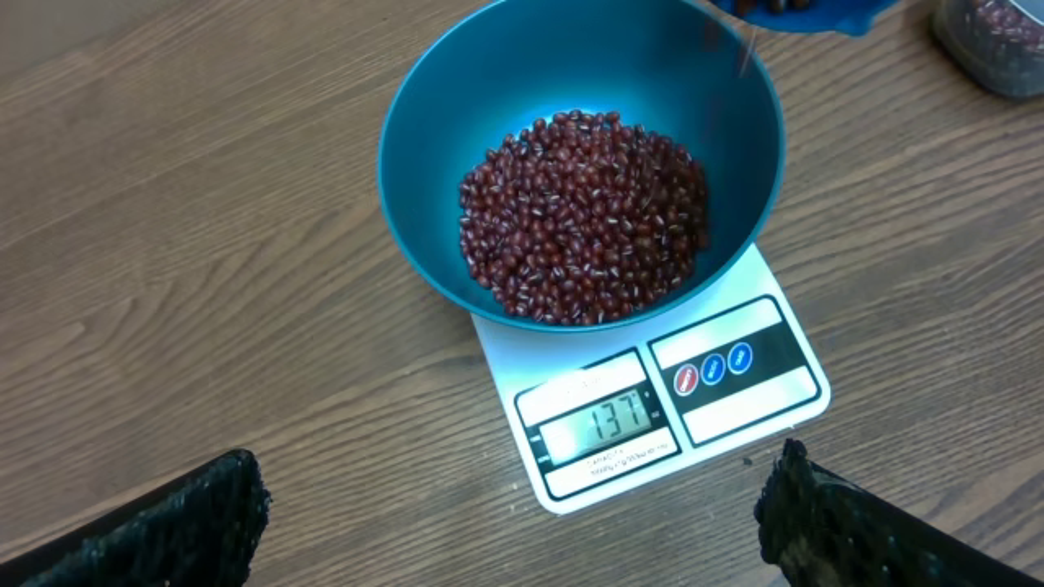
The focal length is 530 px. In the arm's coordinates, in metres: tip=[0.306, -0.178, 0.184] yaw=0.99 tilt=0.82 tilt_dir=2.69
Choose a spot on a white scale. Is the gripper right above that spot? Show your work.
White scale: at (637, 398)
Going straight down, the gripper lands at: (571, 489)
Gap right in the picture ≈ 0.034 m
Gap up in the picture ≈ 0.044 m
Picture right, in the arm's axes = (cos(yaw), sin(yaw)) = (cos(0.99), sin(0.99)) = (0.549, 0.836)
Picture up, in the arm's axes = (-sin(yaw), cos(yaw)) = (-0.836, 0.549)
Move = gap right * picture right + gap up * picture up = 0.034 * (0.549, 0.836) + 0.044 * (-0.836, 0.549) = (-0.018, 0.053) m
Target = tip + move = (0.306, -0.178) + (-0.018, 0.053) = (0.288, -0.125) m
Length of the move = sqrt((-0.018)^2 + 0.053^2) = 0.056 m
Lined up (within 0.02 m)? 0.056 >= 0.02, so no
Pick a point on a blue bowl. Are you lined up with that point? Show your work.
Blue bowl: at (539, 57)
Going straight down, the gripper lands at: (571, 489)
Gap right in the picture ≈ -0.008 m
Gap up in the picture ≈ 0.210 m
Picture right, in the arm's axes = (cos(yaw), sin(yaw)) = (cos(0.99), sin(0.99)) = (0.549, 0.836)
Picture up, in the arm's axes = (-sin(yaw), cos(yaw)) = (-0.836, 0.549)
Move = gap right * picture right + gap up * picture up = -0.008 * (0.549, 0.836) + 0.210 * (-0.836, 0.549) = (-0.180, 0.109) m
Target = tip + move = (0.306, -0.178) + (-0.180, 0.109) = (0.126, -0.069) m
Length of the move = sqrt((-0.180)^2 + 0.109^2) = 0.210 m
Lined up (within 0.02 m)? 0.210 >= 0.02, so no
